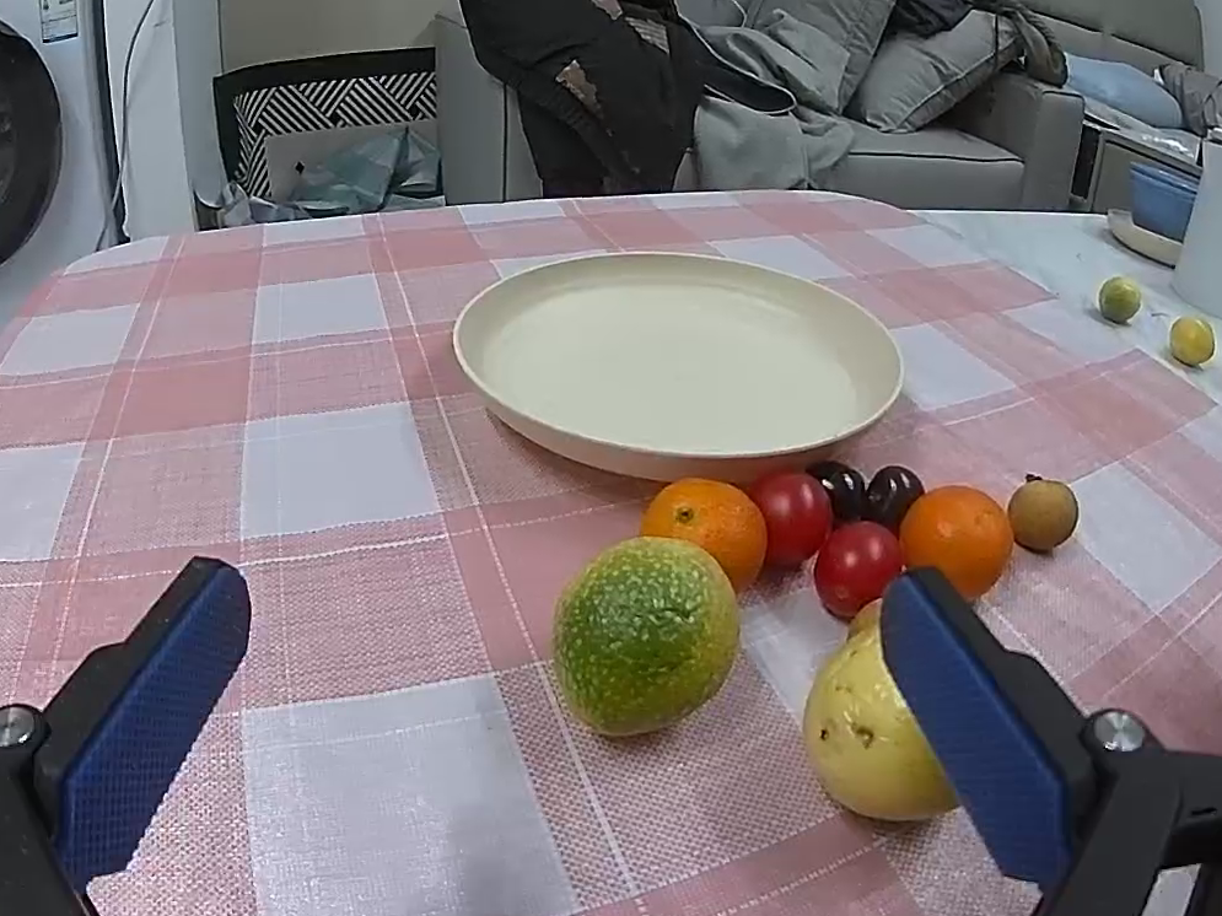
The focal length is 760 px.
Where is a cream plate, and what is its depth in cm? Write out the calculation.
Pixel: (878, 377)
Edge pixels: (459, 367), (903, 367)
Apparent span = 903 - 459 = 444 px
Real span ~ 19.5 cm
Depth = focal length * real span / apparent span = 760 * 19.5 / 444 = 33.4 cm
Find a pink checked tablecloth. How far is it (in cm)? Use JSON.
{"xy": [338, 438], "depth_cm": 30.4}
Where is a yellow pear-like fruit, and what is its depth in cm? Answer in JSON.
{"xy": [866, 745], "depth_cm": 14.3}
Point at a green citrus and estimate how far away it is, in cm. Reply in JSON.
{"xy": [645, 653], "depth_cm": 16.8}
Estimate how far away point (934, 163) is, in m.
1.319
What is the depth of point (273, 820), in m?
0.154
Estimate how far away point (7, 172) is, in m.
1.057
